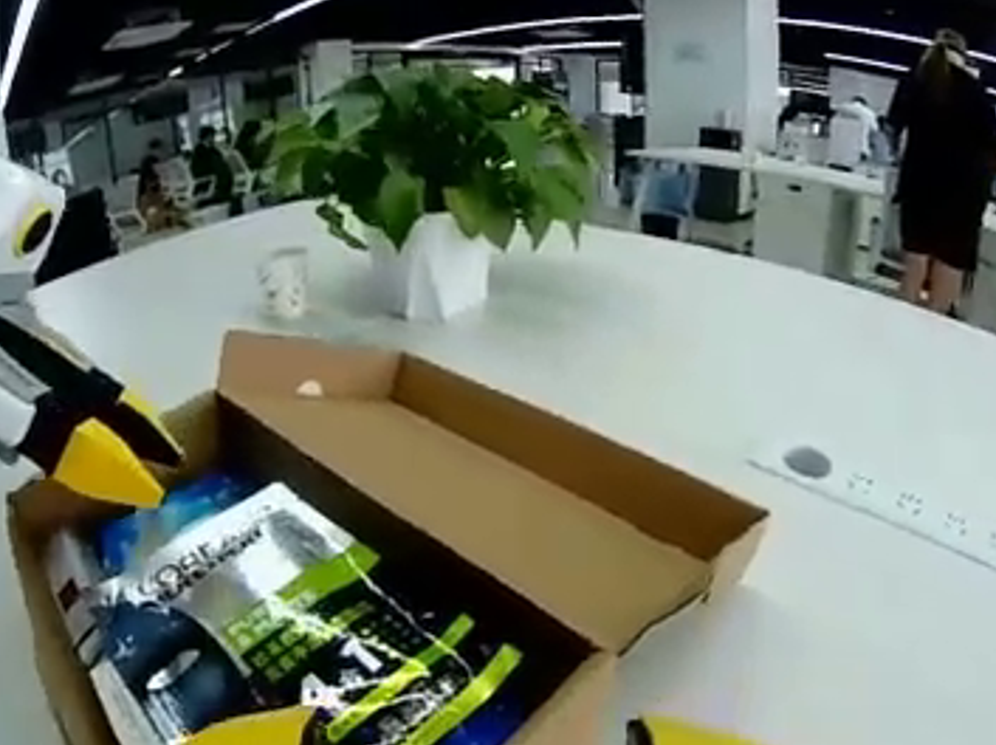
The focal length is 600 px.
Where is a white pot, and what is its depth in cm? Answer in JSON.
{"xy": [435, 277], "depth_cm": 65.7}
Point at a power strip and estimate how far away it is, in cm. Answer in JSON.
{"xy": [907, 509], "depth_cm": 34.8}
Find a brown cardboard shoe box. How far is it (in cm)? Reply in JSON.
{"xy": [543, 500], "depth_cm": 33.7}
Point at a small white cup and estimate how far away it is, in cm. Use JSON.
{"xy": [286, 269], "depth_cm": 69.9}
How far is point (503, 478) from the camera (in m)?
0.358
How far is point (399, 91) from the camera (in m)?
0.491
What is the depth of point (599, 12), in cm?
488.1
